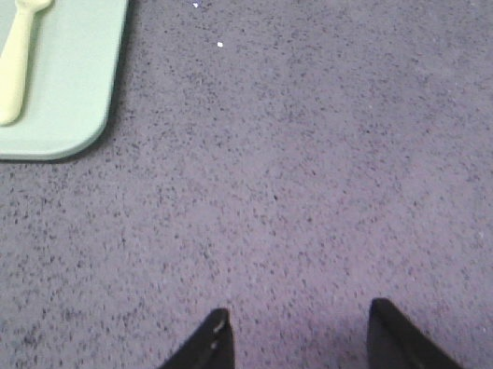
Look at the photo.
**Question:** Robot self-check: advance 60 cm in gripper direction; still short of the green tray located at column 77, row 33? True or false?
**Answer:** false

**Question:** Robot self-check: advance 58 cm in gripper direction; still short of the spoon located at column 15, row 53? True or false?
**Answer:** false

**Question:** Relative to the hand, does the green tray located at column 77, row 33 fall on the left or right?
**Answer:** left

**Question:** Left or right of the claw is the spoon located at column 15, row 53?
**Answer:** left

